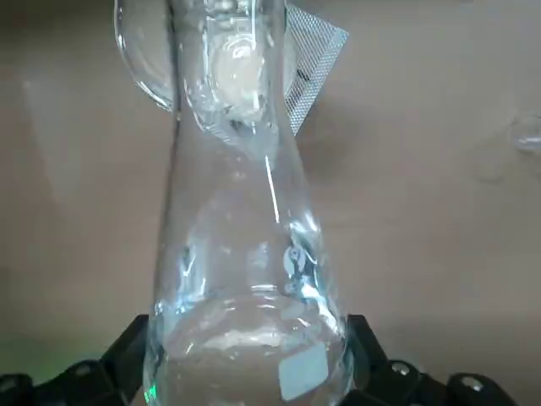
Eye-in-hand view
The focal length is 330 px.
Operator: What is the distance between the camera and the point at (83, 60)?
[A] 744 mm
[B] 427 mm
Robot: B
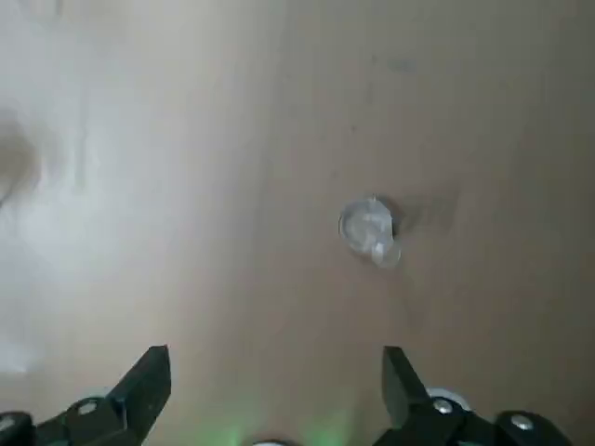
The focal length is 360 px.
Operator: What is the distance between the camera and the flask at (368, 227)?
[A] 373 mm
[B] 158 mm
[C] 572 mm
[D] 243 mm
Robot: C
